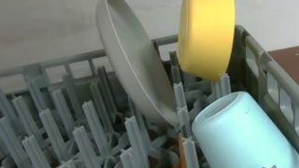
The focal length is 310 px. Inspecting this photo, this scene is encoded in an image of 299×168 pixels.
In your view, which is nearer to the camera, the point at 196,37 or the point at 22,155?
the point at 196,37

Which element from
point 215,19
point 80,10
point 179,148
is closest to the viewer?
point 215,19

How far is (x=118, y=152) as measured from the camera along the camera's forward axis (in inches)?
15.84

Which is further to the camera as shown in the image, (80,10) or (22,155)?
(80,10)

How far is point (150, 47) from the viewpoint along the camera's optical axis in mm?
476

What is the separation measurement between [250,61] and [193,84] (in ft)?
0.394

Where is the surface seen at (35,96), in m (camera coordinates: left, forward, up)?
(0.184, 0.523, -0.021)

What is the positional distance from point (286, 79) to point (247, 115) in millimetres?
82

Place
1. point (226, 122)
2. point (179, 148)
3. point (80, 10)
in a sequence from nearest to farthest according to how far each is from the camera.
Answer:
point (226, 122)
point (179, 148)
point (80, 10)

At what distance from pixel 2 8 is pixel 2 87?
15.7 cm

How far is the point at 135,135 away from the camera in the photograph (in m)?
0.319

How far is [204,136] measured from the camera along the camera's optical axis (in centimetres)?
24.7

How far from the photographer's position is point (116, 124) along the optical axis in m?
0.463

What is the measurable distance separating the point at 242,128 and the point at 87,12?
436 mm

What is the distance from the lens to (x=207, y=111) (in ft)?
0.865

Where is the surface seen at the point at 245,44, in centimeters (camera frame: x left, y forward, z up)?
(-13.5, 42.8, 5.6)

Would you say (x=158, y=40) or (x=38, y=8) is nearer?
(x=158, y=40)

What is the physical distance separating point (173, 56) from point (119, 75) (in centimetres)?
19.4

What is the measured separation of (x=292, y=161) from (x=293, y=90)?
71mm

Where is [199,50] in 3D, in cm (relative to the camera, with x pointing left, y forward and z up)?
(-5.6, 33.7, 3.6)

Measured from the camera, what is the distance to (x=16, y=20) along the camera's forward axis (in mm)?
605

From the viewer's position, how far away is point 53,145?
397mm

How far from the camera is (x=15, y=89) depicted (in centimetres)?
53.5
